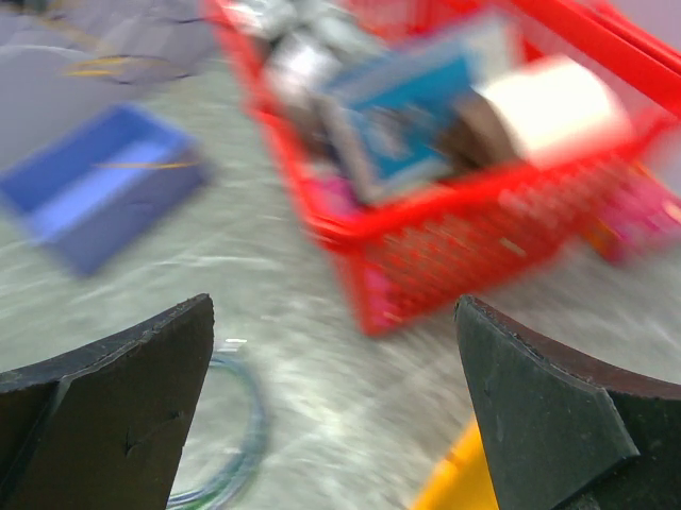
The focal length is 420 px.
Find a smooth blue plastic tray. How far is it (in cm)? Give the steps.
Location: (90, 191)
Edges: (32, 237), (170, 125)
Span in pixels = √((170 - 32)² + (237 - 125)²) = 178 px
Actual span ≈ 24.7 cm
Distance = focal length × actual span / span in pixels = 420 × 24.7 / 178 = 58.3 cm
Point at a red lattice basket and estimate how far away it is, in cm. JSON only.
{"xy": [454, 239], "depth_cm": 32.0}
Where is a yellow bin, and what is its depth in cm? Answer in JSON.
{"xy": [471, 480], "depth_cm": 36.7}
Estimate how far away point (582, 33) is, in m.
0.38
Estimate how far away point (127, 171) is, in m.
0.64
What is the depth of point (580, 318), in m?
0.46
